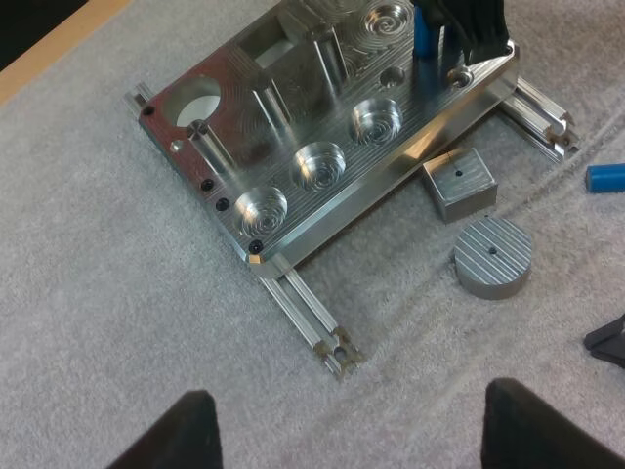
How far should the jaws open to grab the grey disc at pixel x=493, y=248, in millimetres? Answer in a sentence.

Width-wise, the grey disc at pixel x=493, y=248 comes in at 48 mm.

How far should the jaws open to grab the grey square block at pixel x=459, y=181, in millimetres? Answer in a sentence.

Width-wise, the grey square block at pixel x=459, y=181 comes in at 43 mm.

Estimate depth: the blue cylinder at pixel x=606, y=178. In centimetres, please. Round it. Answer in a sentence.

In this image, the depth of the blue cylinder at pixel x=606, y=178 is roughly 41 cm.

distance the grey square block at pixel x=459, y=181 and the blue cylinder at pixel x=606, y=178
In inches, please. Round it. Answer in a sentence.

The grey square block at pixel x=459, y=181 and the blue cylinder at pixel x=606, y=178 sit about 4 in from each other.

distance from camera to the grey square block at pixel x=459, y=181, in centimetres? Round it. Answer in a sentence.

The grey square block at pixel x=459, y=181 is at a depth of 42 cm.

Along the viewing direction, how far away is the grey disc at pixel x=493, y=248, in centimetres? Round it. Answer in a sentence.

The estimated depth of the grey disc at pixel x=493, y=248 from the camera is 40 cm.

